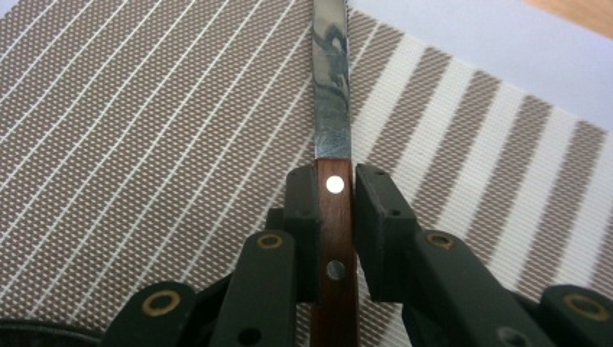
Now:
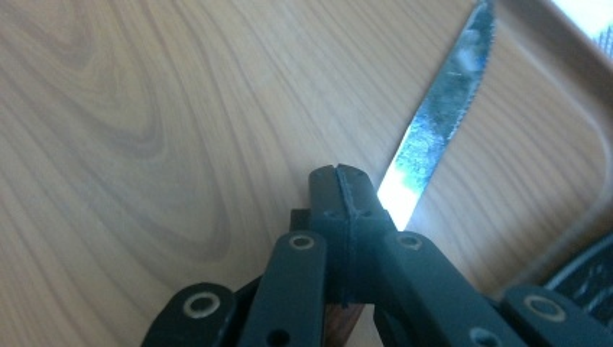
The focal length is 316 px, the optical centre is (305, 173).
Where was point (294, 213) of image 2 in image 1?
on the gripper
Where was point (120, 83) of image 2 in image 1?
out of view
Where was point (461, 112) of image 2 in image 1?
out of view
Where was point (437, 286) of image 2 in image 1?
on the gripper
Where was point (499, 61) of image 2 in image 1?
out of view
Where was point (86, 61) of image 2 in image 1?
out of view
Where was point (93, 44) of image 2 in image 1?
out of view
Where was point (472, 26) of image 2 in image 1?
out of view
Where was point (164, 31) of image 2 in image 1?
out of view
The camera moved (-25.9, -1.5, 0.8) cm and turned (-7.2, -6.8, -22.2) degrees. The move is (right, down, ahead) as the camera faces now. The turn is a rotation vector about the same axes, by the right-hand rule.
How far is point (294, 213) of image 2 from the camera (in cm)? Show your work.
In image 1: it moves with the camera, so can't triangulate
Depth by eye ≈ 8.6 cm
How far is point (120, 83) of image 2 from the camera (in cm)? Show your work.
In image 1: out of view, so can't triangulate
Depth by eye ≈ 12.0 cm
